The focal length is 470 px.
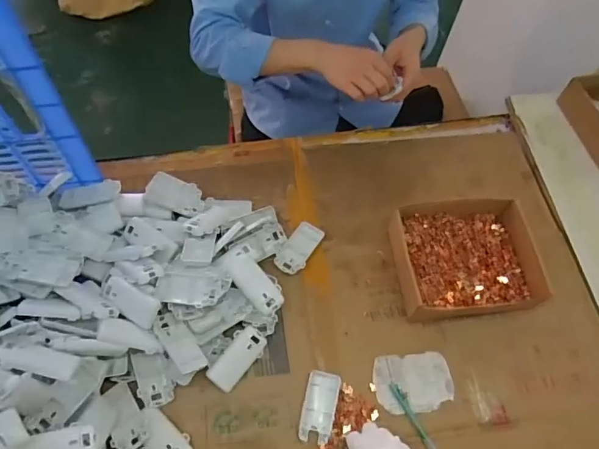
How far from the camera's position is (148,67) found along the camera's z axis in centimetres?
176.5

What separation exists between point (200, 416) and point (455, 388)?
0.368m

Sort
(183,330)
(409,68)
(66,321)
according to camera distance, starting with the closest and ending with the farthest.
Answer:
(66,321)
(183,330)
(409,68)

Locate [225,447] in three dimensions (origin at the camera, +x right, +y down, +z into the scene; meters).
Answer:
(-0.099, 0.301, 0.637)

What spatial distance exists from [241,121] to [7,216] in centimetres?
57.9

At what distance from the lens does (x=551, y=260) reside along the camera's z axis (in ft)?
2.587

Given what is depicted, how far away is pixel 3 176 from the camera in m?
0.691

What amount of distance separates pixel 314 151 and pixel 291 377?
406 millimetres

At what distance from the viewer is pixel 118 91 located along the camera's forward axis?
1766 mm

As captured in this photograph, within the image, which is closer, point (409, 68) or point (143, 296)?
point (143, 296)

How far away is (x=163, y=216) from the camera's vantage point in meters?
0.760

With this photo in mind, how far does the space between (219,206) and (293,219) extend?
125 millimetres

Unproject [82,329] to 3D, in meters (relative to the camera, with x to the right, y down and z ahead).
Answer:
(-0.285, 0.138, 0.622)

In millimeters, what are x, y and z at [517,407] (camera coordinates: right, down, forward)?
(314, 264, 679)

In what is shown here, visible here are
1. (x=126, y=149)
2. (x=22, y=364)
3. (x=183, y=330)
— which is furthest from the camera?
(x=126, y=149)

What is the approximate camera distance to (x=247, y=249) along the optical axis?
72.5 cm

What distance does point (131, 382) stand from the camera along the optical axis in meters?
0.653

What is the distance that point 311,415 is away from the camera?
0.660 m

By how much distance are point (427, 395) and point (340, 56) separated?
0.529 meters

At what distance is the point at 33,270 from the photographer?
65.8 centimetres

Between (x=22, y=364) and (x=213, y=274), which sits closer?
(x=22, y=364)

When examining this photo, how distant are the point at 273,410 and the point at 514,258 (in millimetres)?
447

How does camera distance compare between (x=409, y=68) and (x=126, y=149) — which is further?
(x=126, y=149)
